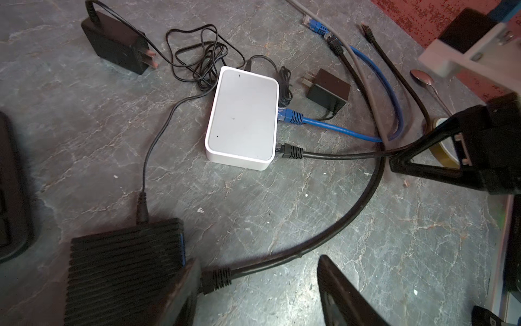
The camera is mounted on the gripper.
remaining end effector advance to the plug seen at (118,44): 150 mm.
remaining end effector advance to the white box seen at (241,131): 118 mm.
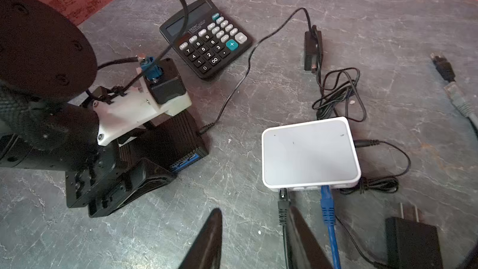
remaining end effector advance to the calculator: 319 mm.
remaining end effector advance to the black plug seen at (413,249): 41 mm.
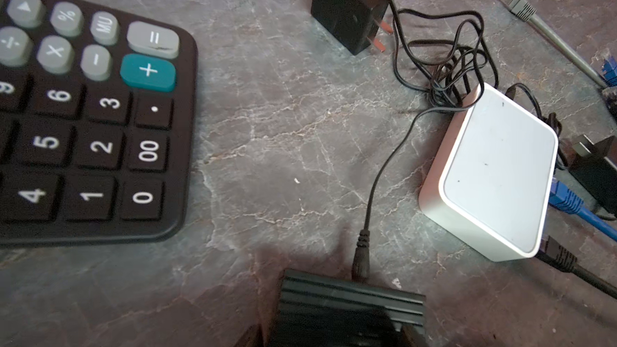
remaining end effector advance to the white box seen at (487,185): 71 mm.
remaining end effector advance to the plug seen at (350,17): 144 mm.
